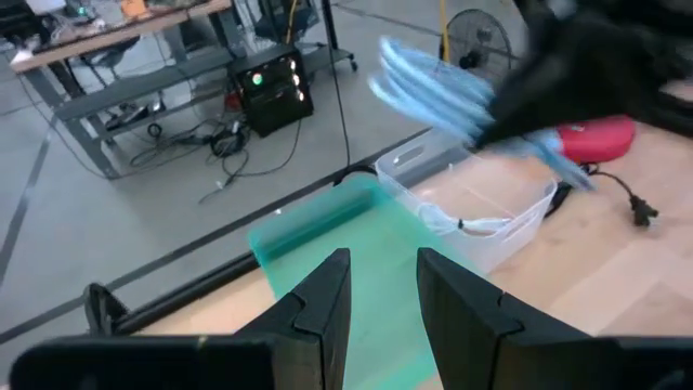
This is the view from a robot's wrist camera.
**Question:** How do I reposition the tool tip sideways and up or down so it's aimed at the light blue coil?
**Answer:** Shift it 1 inch to the right and 2 inches up.

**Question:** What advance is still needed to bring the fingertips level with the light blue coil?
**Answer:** Something like 5 inches.

